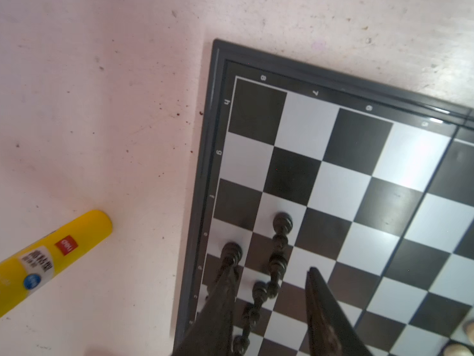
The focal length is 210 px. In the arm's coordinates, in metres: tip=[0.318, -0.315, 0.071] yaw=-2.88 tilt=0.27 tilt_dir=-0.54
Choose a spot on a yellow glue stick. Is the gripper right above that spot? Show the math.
Yellow glue stick: pixel (26, 264)
Where the gripper would land: (277, 235)
Error right in the image ~ -0.148 m
Error up in the image ~ -0.016 m
Image right, in the arm's axes = (cos(yaw), sin(yaw)) = (cos(-2.88), sin(-2.88)) = (-0.966, -0.259)
Image up, in the arm's axes = (-sin(yaw), cos(yaw)) = (0.259, -0.966)
Move = error right * image right + error up * image up = -0.148 * (-0.966, -0.259) + (-0.016) * (0.259, -0.966) = (0.139, 0.054) m
Target = tip + move = (0.318, -0.315) + (0.139, 0.054) = (0.457, -0.261) m
Distance to move = sqrt(0.139**2 + 0.054**2) = 0.149 m
Lined up (within 0.02 m)? 0.149 >= 0.02, so no
